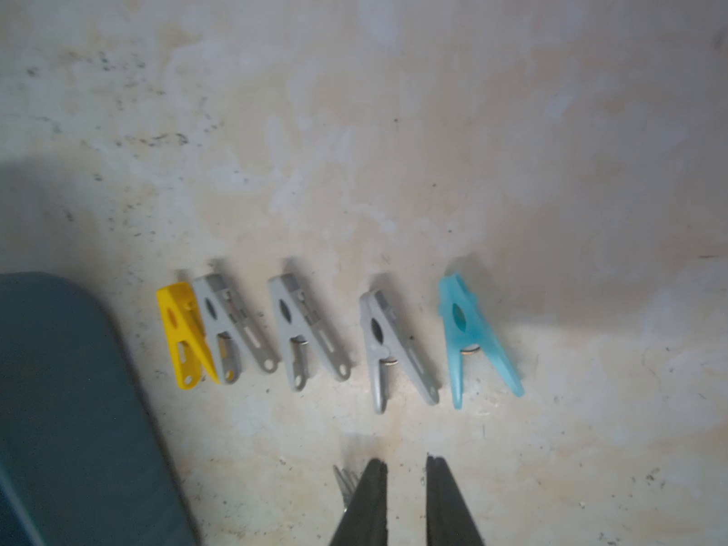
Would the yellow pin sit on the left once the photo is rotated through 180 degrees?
no
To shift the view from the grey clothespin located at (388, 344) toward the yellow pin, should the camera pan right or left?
left
